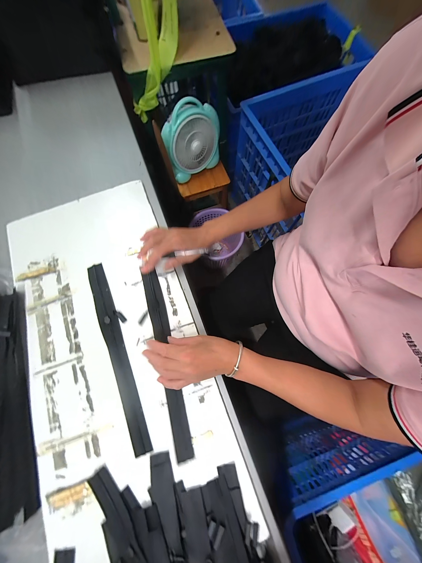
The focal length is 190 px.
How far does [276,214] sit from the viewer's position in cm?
43.0

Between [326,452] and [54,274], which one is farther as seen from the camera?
[326,452]

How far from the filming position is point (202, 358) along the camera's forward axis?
29.2 cm

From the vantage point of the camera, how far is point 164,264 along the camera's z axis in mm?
371

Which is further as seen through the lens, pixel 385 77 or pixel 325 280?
pixel 325 280

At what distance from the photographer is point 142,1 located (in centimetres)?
48.1

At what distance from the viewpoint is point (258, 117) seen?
78.0cm

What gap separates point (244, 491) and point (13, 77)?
43.04 inches

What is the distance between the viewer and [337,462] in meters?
0.497

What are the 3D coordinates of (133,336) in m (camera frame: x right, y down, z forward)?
(-0.148, 0.104, 0.358)

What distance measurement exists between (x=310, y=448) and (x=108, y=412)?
61.3 cm

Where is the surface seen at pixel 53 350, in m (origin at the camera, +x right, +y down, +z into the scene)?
(-0.294, 0.128, 0.353)

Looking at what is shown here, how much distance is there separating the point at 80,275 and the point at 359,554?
106.1cm

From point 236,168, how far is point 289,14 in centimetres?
80.1

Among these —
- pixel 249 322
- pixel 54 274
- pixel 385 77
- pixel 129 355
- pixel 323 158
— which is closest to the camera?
pixel 385 77

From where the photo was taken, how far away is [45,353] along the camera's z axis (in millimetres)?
350

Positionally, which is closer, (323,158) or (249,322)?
(323,158)

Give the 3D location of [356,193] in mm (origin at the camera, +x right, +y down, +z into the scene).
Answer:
(166, -101, 216)

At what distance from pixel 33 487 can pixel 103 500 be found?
0.117 m

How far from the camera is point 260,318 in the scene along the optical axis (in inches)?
20.53

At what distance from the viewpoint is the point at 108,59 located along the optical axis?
20.13 inches

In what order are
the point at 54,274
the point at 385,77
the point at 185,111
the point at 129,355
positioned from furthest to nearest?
1. the point at 185,111
2. the point at 54,274
3. the point at 129,355
4. the point at 385,77

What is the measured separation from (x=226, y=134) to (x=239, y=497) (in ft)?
3.776
